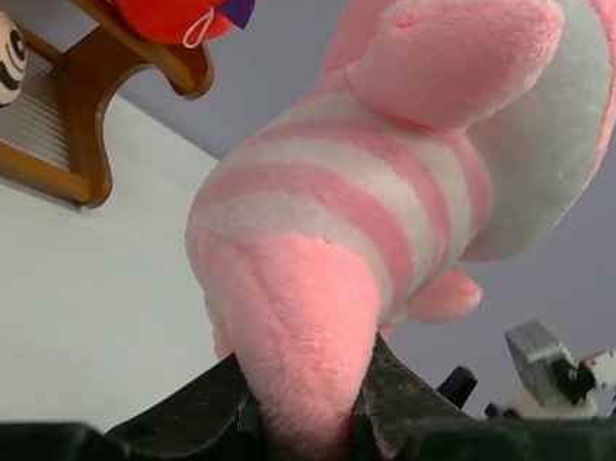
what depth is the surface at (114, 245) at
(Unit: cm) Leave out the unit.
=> 56.7
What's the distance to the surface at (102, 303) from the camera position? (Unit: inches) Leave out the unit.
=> 20.0
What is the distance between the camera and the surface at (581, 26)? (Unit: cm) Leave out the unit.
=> 12.6
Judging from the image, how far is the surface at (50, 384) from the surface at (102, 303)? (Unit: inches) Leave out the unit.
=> 4.2
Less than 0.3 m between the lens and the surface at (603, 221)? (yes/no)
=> No
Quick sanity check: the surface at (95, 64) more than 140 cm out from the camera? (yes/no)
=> No
